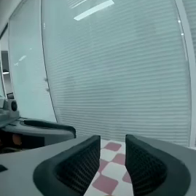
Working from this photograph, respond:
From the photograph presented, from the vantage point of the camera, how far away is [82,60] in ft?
2.356

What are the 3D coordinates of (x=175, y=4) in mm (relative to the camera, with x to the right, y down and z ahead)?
(363, -445, 328)

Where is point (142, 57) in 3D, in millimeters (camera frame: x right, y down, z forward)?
(229, -205, 512)

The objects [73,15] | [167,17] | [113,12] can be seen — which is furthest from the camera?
[73,15]

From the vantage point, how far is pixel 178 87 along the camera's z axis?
17.85 inches

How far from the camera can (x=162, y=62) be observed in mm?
465

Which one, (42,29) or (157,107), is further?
(42,29)

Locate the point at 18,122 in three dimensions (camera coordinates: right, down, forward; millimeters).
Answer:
(-137, 45, 175)

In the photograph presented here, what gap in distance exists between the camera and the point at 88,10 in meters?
0.590

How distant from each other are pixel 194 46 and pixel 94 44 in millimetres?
557

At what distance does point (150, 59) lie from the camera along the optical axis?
492mm

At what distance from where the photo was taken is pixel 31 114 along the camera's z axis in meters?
1.377

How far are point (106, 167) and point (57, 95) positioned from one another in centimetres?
71.7

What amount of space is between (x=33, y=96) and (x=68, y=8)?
1008mm

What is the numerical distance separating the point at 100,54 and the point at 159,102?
44.7 cm

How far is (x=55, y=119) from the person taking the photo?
3.515ft

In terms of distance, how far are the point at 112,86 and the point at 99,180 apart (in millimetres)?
482

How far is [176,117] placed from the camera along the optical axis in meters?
0.502

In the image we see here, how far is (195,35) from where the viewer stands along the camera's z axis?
0.329 metres

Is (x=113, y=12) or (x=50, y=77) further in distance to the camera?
(x=50, y=77)

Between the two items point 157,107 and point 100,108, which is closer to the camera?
point 157,107

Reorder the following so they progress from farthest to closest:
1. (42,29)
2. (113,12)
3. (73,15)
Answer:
1. (42,29)
2. (73,15)
3. (113,12)

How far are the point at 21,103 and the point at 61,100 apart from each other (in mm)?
983
